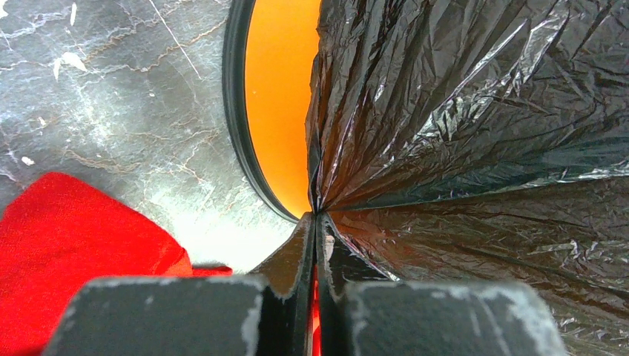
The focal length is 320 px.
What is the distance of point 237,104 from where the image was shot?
184 mm

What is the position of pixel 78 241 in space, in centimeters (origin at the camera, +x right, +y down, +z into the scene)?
(-9.3, 2.4, 12.2)

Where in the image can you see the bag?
(475, 111)

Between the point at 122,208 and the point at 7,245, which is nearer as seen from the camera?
the point at 7,245

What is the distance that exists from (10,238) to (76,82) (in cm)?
6.2

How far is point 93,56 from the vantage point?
129mm

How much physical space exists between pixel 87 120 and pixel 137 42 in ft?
0.133

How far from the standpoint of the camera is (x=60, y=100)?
124 millimetres

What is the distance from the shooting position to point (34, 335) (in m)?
0.120

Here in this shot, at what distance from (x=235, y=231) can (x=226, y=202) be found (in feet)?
0.072

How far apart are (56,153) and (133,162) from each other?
29 millimetres

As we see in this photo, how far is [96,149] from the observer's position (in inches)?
5.39

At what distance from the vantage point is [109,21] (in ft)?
0.430

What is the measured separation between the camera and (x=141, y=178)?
154mm

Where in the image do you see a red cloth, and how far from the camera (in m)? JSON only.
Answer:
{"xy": [67, 252], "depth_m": 0.120}

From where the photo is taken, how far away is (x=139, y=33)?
0.140 metres

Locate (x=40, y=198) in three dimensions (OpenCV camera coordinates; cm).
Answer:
(-9.7, 0.7, 11.1)

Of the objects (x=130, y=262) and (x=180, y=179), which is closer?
(x=130, y=262)

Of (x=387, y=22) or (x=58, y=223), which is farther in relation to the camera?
(x=387, y=22)
